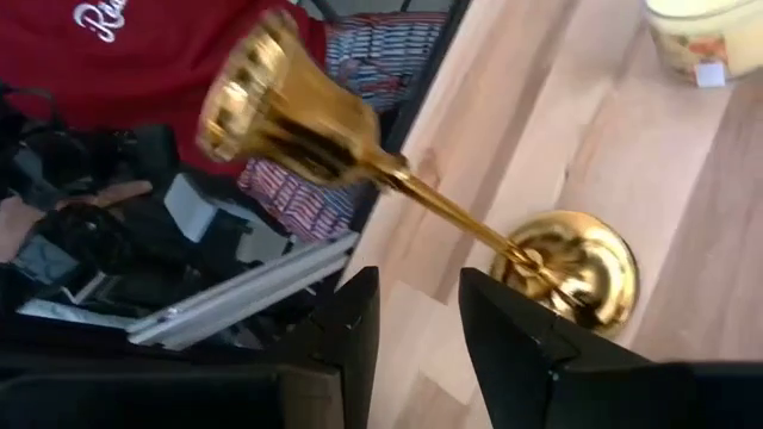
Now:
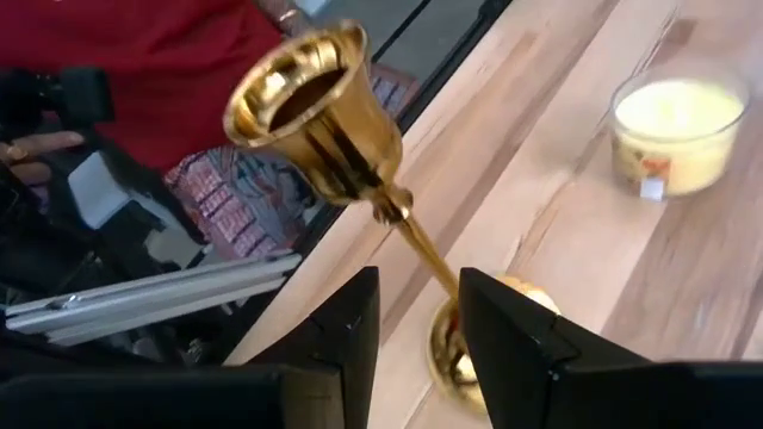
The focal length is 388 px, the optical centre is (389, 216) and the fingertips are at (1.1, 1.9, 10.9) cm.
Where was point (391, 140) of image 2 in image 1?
[355, 111]
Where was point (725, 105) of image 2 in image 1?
out of view
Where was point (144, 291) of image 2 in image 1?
[230, 293]
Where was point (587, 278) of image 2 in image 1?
[646, 193]
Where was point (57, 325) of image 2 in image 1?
[168, 334]
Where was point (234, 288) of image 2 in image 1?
[305, 275]
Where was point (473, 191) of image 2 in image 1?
[509, 128]
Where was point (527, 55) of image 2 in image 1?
out of view
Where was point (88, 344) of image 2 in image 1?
[197, 346]
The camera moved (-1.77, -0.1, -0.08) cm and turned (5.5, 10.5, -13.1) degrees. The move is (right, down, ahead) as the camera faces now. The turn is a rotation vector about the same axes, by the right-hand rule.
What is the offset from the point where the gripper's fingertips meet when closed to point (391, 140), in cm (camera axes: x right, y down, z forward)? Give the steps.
Same point in image 1: (355, 111)
Lens distortion: small
Without the rotation = (355, 111) rotated by (-5.5, -10.5, 13.1) degrees = (305, 134)
Disparity in x = 305 - 391 = -86 px
Pixels from centre = 305 - 389 = -84 px
Depth = (focal length * move right - pixels from centre * move ahead) / disparity = (388 * (-1.77) - (-84) * (-0.08)) / (-86) = (-686.76 - 6.72) / (-86) = -693.48 / (-86) = 8.1 cm
Right of the camera = (x - centre x) * depth / focal length = (391 - 389) * 8.1 / 388 = 0.0 cm
Down from the camera = (y - centre y) * depth / focal length = (140 - 216) * 8.1 / 388 = -1.6 cm
Offset = (right, down, depth) - fingertips = (0.0, -1.6, 8.1) - (1.1, 1.9, 10.9) = (-1.1, -3.5, -2.8) cm
If I closed now, would that point be between the fingertips? no
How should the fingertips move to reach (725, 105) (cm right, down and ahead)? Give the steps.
Same point in image 1: out of view, so can't triangulate
Depth ~ 16.6 cm
Right of the camera ~ 14.6 cm
Down from the camera ~ -4.8 cm
Offset = (right, down, depth) - fingertips = (14.6, -4.8, 16.6) - (1.1, 1.9, 10.9) = (13.5, -6.7, 5.7) cm
If I closed now, would that point be between the fingertips? no
